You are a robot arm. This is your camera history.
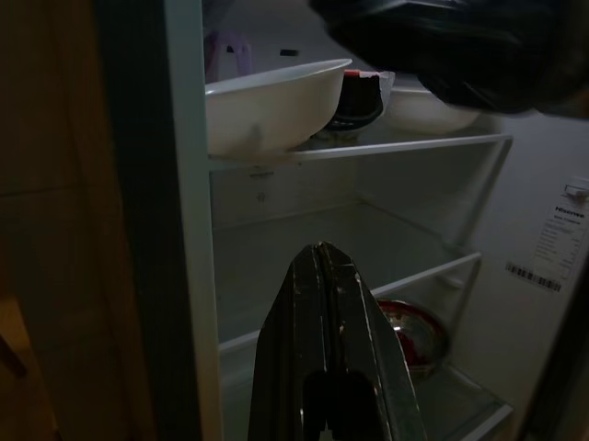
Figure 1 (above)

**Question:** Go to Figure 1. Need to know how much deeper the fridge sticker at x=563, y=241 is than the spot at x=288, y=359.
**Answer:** 39.1 cm

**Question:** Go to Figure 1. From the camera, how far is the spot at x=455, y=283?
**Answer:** 57.8 cm

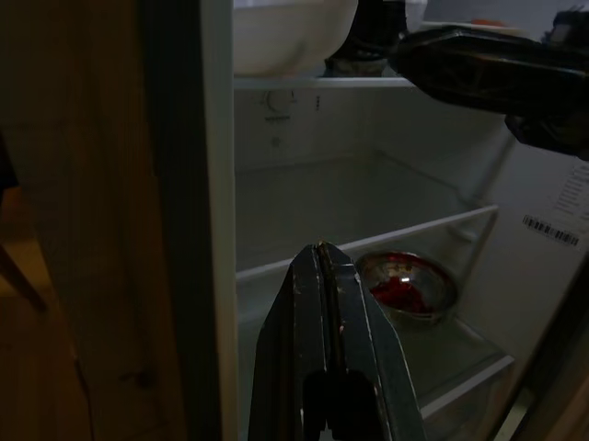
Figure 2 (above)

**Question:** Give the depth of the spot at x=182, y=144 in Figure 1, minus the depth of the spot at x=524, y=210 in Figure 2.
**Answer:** -34.4 cm

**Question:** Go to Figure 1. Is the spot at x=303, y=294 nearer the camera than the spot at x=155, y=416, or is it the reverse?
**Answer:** the spot at x=303, y=294

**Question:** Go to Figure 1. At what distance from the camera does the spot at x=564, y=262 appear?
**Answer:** 46.1 cm

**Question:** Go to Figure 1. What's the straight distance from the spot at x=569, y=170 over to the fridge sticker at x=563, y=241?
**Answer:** 8.6 cm

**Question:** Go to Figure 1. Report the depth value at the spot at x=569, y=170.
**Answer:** 44.3 cm

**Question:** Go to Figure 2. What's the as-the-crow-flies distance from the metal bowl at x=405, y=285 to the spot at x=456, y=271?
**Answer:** 8.5 cm

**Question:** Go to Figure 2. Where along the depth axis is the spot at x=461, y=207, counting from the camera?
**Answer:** 57.3 cm

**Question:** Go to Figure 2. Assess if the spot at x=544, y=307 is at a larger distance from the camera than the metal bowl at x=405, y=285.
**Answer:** no

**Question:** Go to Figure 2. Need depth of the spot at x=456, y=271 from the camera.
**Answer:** 60.1 cm

